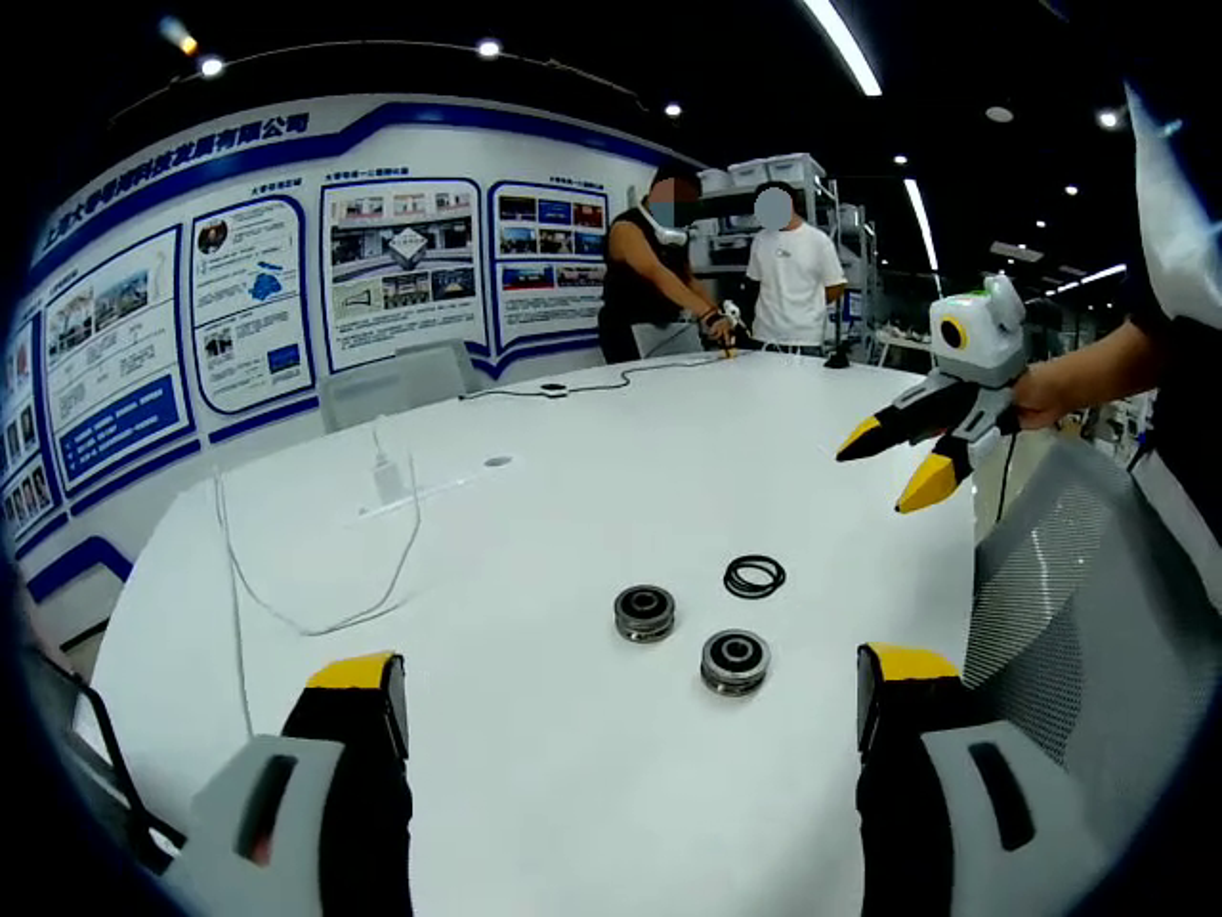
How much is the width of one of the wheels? 3.9 cm
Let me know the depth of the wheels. 25.5 cm
